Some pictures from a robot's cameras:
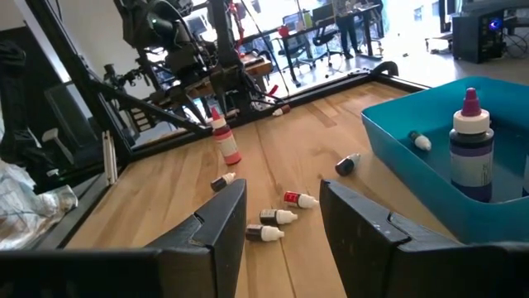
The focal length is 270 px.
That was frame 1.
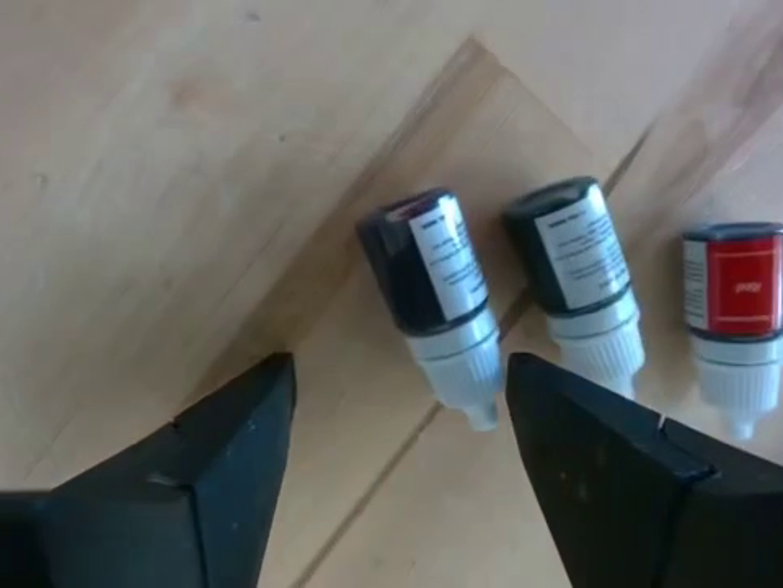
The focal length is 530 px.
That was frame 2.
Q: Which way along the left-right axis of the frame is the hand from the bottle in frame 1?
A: left
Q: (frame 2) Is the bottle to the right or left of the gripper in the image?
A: right
